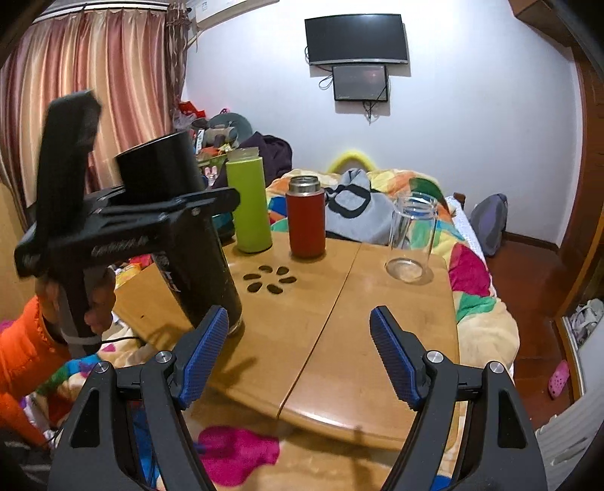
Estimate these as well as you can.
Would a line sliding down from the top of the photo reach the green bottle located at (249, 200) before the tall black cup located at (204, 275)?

yes

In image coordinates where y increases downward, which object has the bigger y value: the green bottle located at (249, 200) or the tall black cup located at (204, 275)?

the tall black cup

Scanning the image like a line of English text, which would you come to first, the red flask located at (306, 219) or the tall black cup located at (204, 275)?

the tall black cup

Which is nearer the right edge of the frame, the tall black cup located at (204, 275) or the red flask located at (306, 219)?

the red flask

